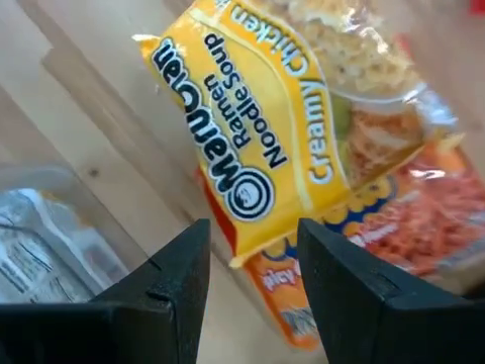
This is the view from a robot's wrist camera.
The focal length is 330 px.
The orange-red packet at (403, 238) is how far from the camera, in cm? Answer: That's 15.5 centimeters.
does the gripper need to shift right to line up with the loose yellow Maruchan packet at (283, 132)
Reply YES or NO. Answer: YES
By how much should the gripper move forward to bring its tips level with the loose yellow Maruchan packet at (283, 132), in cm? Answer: 4.2 centimeters forward.
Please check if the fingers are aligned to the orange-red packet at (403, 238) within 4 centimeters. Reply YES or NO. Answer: NO
